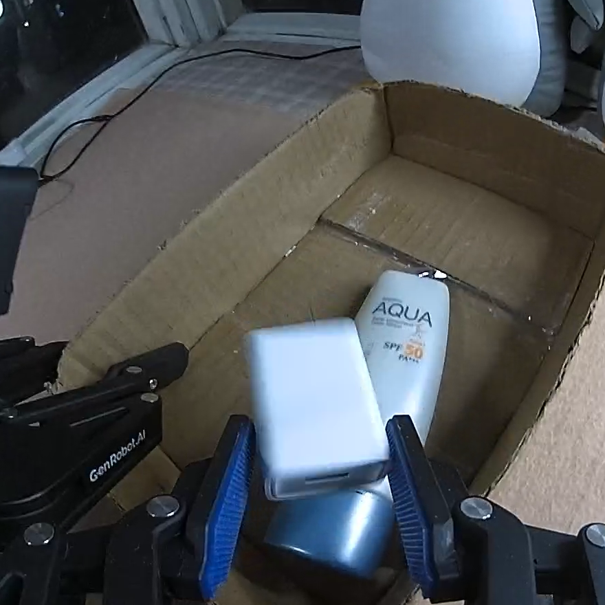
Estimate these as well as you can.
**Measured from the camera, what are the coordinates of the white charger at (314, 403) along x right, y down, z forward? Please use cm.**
(-0.1, 2.3, 11.2)

